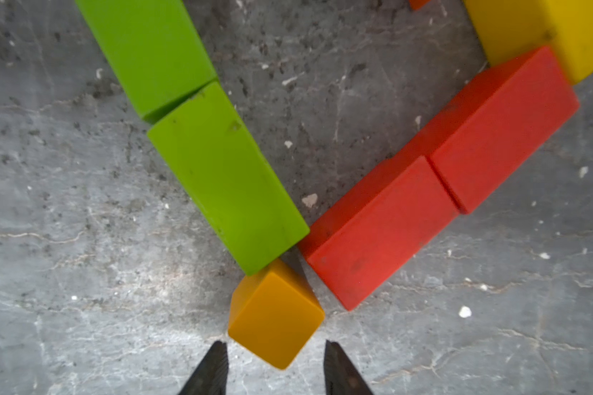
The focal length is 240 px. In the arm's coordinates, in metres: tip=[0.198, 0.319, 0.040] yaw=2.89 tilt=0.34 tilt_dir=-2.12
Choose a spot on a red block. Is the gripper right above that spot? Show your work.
Red block: at (398, 207)
Where the gripper would land: (282, 350)
Offset right in the picture ≈ 0.046 m
Offset up in the picture ≈ 0.053 m
Picture right, in the arm's axes = (cos(yaw), sin(yaw)) = (cos(2.89), sin(2.89)) = (-0.969, 0.249)
Picture up, in the arm's axes = (-sin(yaw), cos(yaw)) = (-0.249, -0.969)
Move = offset right × picture right + offset up × picture up = 0.046 × (-0.969, 0.249) + 0.053 × (-0.249, -0.969) = (-0.058, -0.040) m
New position = tip + move = (0.198, 0.319) + (-0.058, -0.040) = (0.140, 0.279) m
Distance to move = √((-0.058)² + (-0.040)²) = 0.070 m
Lined up (within 0.02 m)? 0.070 ≥ 0.02, so no
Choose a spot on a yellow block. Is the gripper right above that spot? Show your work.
Yellow block: at (522, 16)
Where the gripper would land: (282, 350)
Offset right in the picture ≈ 0.098 m
Offset up in the picture ≈ 0.123 m
Picture right, in the arm's axes = (cos(yaw), sin(yaw)) = (cos(2.89), sin(2.89)) = (-0.969, 0.249)
Picture up, in the arm's axes = (-sin(yaw), cos(yaw)) = (-0.249, -0.969)
Move = offset right × picture right + offset up × picture up = 0.098 × (-0.969, 0.249) + 0.123 × (-0.249, -0.969) = (-0.126, -0.095) m
New position = tip + move = (0.198, 0.319) + (-0.126, -0.095) = (0.072, 0.224) m
Distance to move = √((-0.126)² + (-0.095)²) = 0.158 m
Lined up (within 0.02 m)? 0.158 ≥ 0.02, so no
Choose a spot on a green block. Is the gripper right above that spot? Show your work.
Green block: at (204, 143)
Where the gripper would land: (282, 350)
Offset right in the picture ≈ -0.026 m
Offset up in the picture ≈ 0.075 m
Picture right, in the arm's axes = (cos(yaw), sin(yaw)) = (cos(2.89), sin(2.89)) = (-0.969, 0.249)
Picture up, in the arm's axes = (-sin(yaw), cos(yaw)) = (-0.249, -0.969)
Move = offset right × picture right + offset up × picture up = -0.026 × (-0.969, 0.249) + 0.075 × (-0.249, -0.969) = (0.007, -0.079) m
New position = tip + move = (0.198, 0.319) + (0.007, -0.079) = (0.205, 0.240) m
Distance to move = √(0.007² + (-0.079)²) = 0.079 m
Lined up (within 0.02 m)? 0.079 ≥ 0.02, so no
